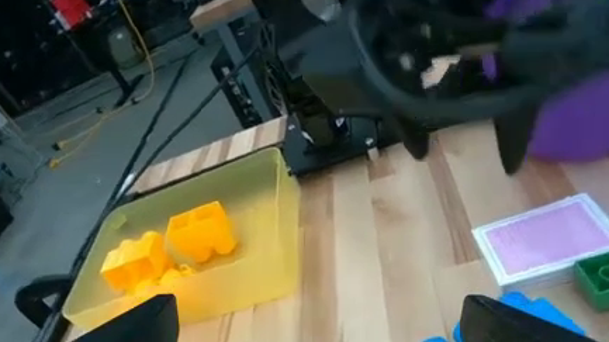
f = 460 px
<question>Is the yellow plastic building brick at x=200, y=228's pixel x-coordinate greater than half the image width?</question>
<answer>no</answer>
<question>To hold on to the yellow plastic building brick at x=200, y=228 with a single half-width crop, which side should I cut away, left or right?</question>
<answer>right</answer>
